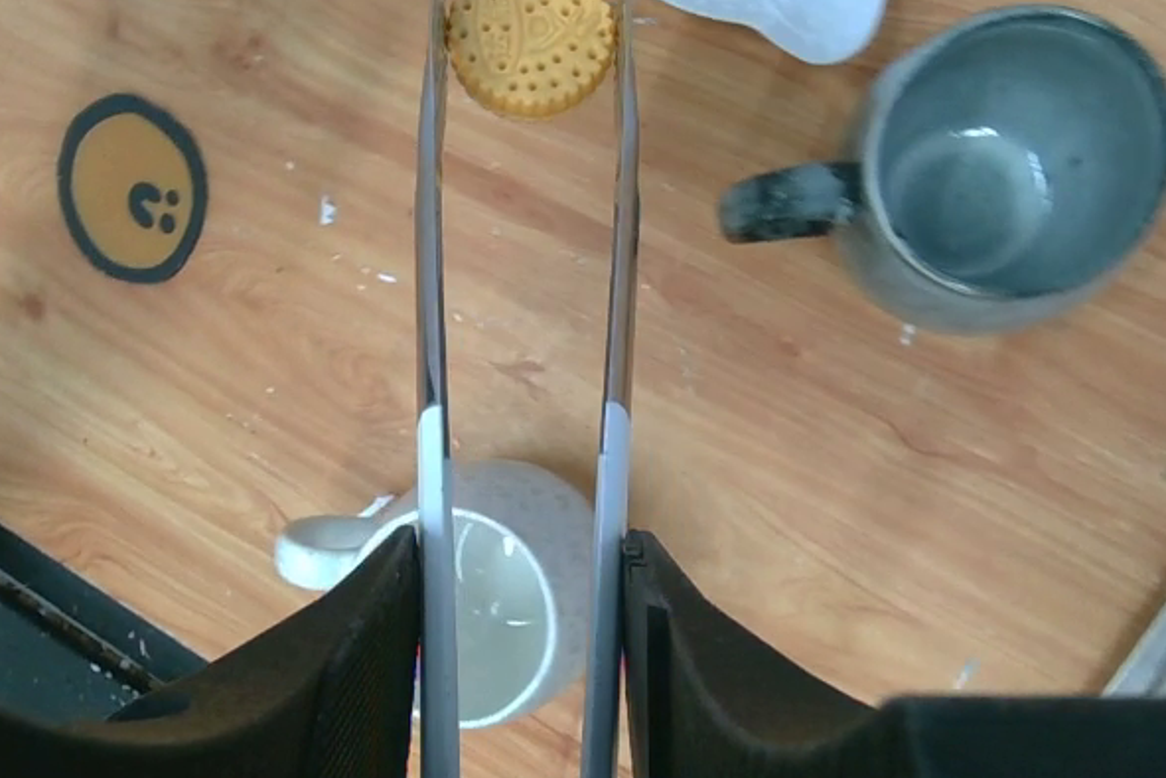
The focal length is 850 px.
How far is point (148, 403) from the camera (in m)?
0.42
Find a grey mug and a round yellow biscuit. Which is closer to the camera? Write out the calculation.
Grey mug: pixel (985, 202), depth ≈ 30.9 cm
Round yellow biscuit: pixel (531, 30), depth ≈ 19.2 cm
Depths: 19.2 < 30.9
Answer: round yellow biscuit
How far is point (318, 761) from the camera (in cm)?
7.6
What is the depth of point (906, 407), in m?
0.33
